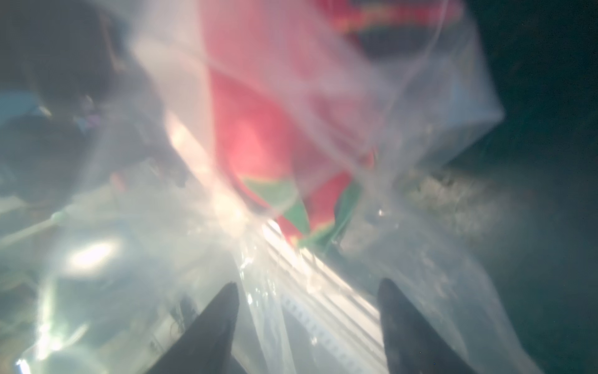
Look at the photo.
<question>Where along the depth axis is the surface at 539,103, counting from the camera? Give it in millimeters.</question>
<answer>Roughly 94 mm from the viewpoint.</answer>
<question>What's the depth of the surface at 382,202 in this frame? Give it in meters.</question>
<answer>Around 0.154 m.</answer>
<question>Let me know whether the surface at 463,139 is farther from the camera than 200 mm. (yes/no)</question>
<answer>No.</answer>
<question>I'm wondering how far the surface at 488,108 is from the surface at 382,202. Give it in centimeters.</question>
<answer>Around 7.7 cm, point to point.</answer>
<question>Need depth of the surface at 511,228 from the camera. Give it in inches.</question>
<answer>Approximately 4.6 in.</answer>
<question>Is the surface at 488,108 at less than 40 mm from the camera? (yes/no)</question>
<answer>No.</answer>
